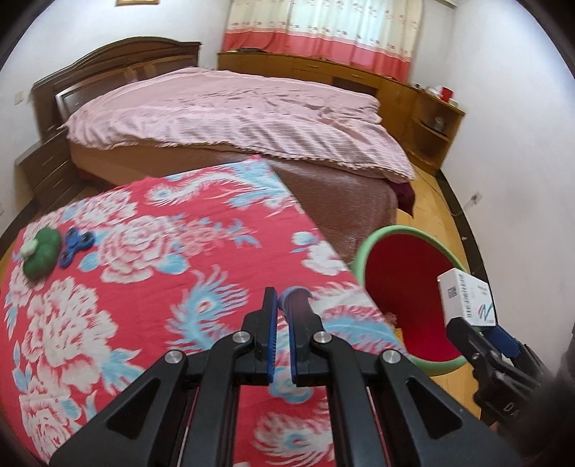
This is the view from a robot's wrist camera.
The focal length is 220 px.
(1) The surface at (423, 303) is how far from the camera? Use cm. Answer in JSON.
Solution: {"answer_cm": 37.8}
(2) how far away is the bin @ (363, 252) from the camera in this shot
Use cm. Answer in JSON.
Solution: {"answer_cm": 29.2}
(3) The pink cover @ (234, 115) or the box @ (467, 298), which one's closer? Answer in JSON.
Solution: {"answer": "box"}
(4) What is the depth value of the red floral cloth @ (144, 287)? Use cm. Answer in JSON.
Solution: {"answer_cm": 19.7}
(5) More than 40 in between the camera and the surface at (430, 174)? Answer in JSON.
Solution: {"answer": true}
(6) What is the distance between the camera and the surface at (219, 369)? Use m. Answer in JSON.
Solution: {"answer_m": 0.057}
